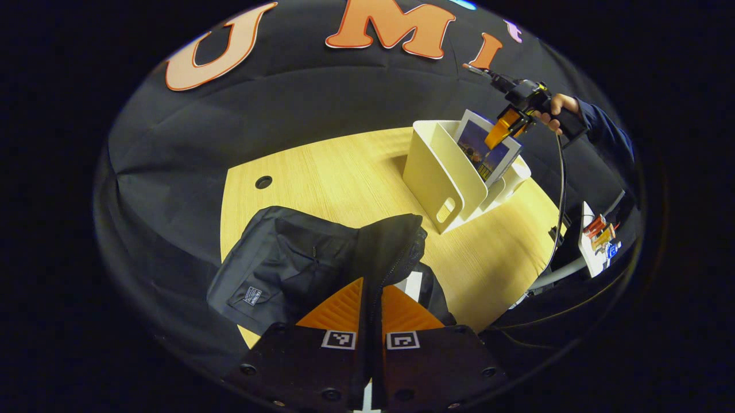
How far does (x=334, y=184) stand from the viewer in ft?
1.695

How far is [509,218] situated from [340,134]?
67.8cm

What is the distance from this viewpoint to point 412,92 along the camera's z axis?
0.520 meters

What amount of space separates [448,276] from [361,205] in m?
0.295

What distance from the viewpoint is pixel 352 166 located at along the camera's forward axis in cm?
56.6

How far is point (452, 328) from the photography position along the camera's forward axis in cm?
6.4

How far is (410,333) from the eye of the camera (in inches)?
2.59

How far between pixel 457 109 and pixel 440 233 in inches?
25.98

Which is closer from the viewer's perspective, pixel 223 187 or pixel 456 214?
pixel 456 214

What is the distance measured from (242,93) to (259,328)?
651 mm

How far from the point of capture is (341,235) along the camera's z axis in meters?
0.372

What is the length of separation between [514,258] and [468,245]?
0.171 metres

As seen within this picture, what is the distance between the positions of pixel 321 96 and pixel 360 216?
0.426 meters

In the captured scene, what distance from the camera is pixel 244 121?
41.1 cm

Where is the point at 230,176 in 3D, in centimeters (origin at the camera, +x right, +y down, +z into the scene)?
(-50.3, -14.1, 53.6)

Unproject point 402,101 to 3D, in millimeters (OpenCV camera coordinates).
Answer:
(132, -455, 554)

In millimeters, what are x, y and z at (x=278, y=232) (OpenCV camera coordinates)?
(-191, 53, 365)

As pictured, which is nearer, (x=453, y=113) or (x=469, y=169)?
(x=469, y=169)

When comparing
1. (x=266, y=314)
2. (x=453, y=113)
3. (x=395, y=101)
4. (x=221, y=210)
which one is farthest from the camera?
(x=453, y=113)

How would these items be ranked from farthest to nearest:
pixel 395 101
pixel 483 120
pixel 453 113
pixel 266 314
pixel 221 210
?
pixel 453 113
pixel 395 101
pixel 221 210
pixel 483 120
pixel 266 314

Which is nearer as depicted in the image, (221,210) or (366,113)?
(221,210)

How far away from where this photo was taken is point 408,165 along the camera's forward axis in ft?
1.593

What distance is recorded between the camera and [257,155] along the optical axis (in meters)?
0.557
